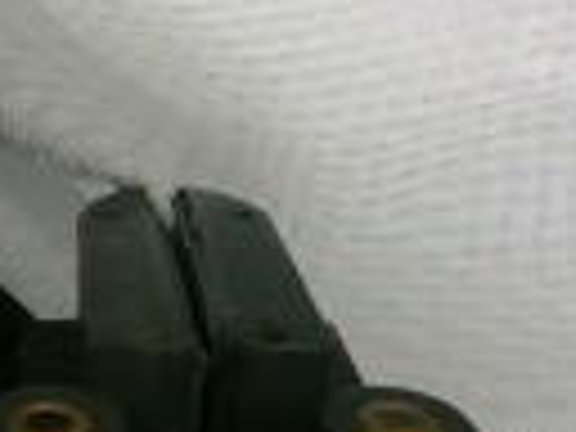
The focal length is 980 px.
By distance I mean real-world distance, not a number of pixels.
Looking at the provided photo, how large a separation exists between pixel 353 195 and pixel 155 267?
0.14m

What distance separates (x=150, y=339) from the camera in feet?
0.27

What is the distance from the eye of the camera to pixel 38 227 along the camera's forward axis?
197 millimetres

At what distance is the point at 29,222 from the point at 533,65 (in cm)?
12.8

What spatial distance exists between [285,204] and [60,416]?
0.504ft

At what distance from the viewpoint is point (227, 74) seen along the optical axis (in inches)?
9.23

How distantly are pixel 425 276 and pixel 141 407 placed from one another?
15.0 centimetres

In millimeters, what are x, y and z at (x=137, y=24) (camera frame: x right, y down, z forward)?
(-36, -46, 233)

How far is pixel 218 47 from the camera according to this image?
0.777 ft

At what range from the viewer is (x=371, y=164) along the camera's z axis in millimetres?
234

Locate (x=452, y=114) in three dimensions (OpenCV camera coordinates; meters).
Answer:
(0.037, -0.024, 0.243)

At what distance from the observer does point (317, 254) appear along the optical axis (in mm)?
222

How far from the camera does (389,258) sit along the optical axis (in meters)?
0.23

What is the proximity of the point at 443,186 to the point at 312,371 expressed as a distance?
6.20 inches

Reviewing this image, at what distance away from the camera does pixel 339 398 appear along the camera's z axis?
0.08 metres

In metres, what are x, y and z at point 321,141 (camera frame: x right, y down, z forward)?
(0.007, -0.017, 0.233)

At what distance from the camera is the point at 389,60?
245 millimetres
